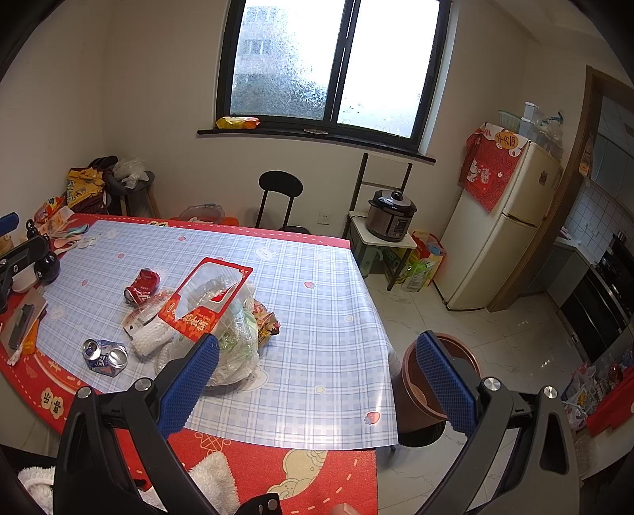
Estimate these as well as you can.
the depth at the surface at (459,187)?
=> 165 centimetres, roughly.
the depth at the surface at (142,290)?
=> 50 centimetres, roughly.
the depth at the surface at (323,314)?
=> 58 centimetres, roughly.
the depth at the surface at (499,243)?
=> 125 centimetres, roughly.
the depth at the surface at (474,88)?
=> 110 centimetres, roughly.
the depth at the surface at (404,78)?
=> 123 centimetres, roughly.
